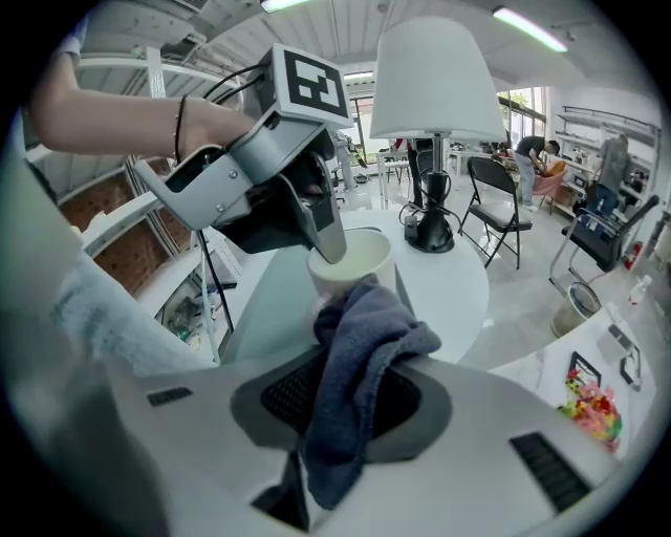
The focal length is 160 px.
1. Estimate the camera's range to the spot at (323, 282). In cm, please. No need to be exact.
Roughly 13 cm.
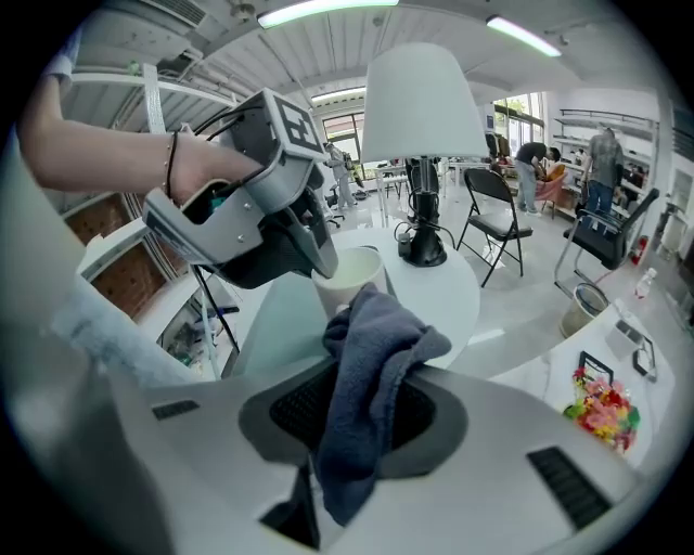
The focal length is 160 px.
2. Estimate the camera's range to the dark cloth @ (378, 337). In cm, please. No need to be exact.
Roughly 8 cm.
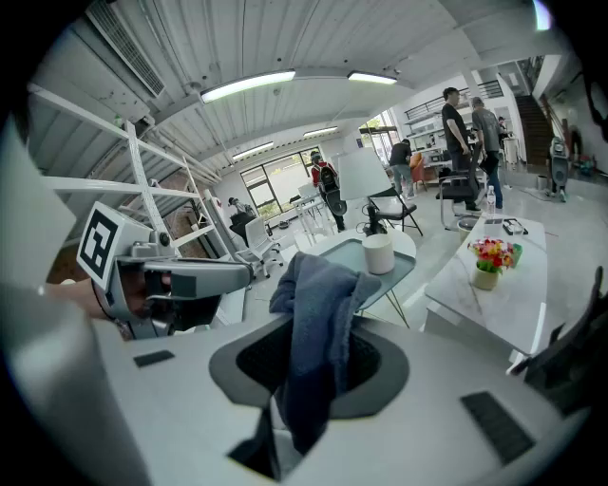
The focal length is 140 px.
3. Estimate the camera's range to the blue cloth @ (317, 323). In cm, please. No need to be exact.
Roughly 8 cm.
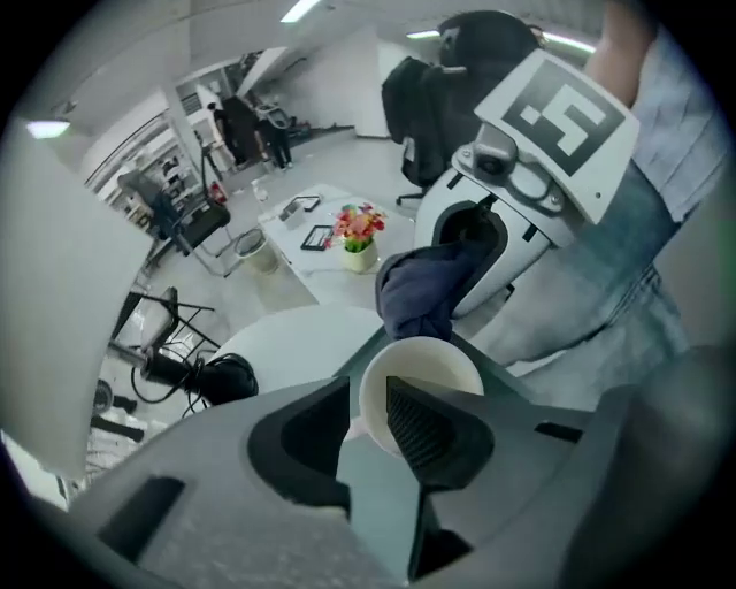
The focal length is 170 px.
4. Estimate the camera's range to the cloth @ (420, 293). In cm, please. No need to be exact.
Roughly 11 cm.
